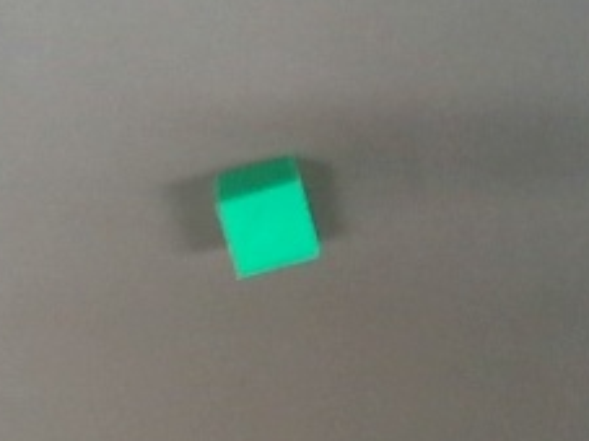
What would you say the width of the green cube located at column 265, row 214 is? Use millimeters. About 35 millimeters
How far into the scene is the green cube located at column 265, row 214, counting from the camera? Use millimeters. About 413 millimeters
